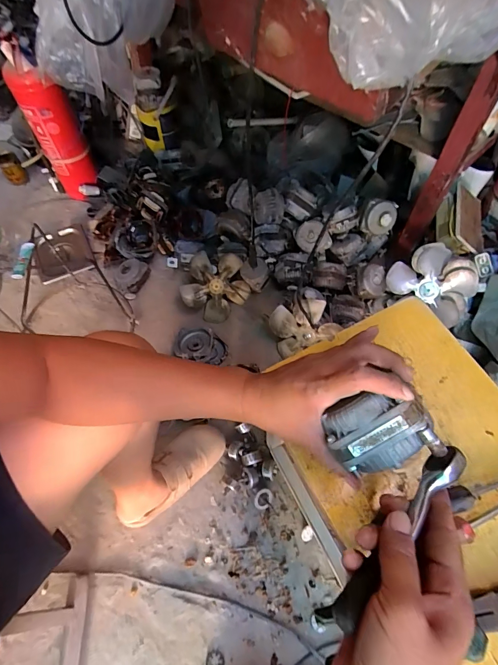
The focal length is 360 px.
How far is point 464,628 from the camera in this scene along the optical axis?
20.1cm

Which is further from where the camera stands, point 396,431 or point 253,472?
point 253,472

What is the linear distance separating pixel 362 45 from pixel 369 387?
34.0 centimetres

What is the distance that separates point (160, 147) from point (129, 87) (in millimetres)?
569

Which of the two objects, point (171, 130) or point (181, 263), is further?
point (171, 130)

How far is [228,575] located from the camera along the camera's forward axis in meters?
0.68

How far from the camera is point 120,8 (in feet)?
1.82

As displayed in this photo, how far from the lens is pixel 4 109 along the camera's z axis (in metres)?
1.34

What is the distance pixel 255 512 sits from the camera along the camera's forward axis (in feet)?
2.37

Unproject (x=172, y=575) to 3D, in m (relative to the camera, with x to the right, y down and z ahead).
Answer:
(-0.145, 0.461, 0.674)

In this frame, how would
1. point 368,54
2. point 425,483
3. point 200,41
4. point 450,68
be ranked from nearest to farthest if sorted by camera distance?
point 425,483 < point 368,54 < point 450,68 < point 200,41

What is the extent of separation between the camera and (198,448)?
29.57 inches

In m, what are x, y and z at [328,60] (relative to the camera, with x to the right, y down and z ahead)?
(0.094, -0.323, 0.422)

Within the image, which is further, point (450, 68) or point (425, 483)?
point (450, 68)

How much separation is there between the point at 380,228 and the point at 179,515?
79.8cm

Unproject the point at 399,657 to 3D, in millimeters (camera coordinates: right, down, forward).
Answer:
(77, 166, 182)

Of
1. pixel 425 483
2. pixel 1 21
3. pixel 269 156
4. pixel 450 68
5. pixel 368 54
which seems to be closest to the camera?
pixel 425 483

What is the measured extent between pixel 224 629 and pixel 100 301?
0.81 m

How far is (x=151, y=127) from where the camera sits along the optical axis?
1.21 meters

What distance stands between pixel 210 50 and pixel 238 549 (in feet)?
3.82

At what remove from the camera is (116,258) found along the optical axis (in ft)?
3.33

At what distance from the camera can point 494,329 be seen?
799mm

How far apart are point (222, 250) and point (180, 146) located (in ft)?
1.72
